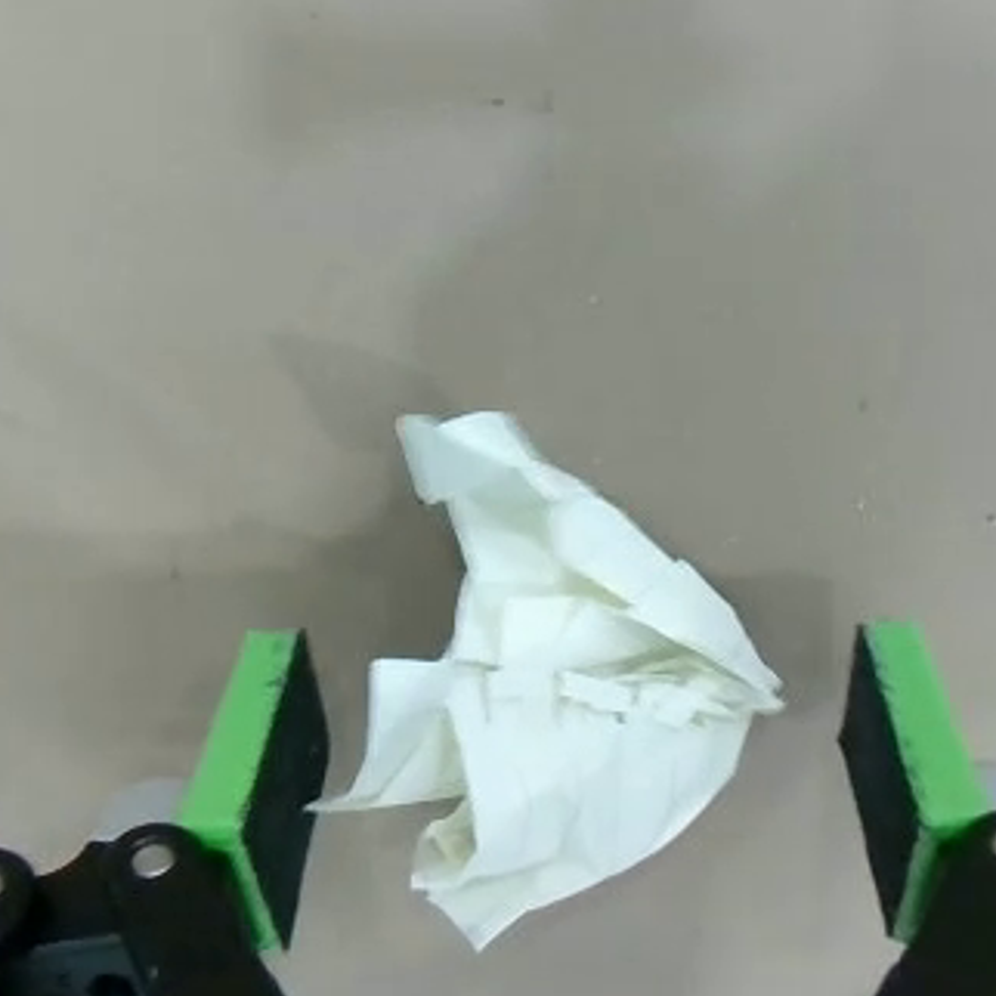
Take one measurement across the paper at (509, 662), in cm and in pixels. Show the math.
True span: about 4.7 cm
Edges: (383, 807), (632, 523)
Apparent span = sqrt((632 - 383)^2 + (807 - 523)^2) = 378 px
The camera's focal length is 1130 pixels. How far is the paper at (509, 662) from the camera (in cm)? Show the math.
Depth = focal length * true span / apparent span = 1130 * 4.7 / 378 = 14.1 cm
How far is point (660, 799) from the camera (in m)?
0.135
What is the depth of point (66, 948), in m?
0.081
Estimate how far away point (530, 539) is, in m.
0.136
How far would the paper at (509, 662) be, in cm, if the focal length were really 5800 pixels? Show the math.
Depth = focal length * true span / apparent span = 5800 * 4.7 / 378 = 72.1 cm
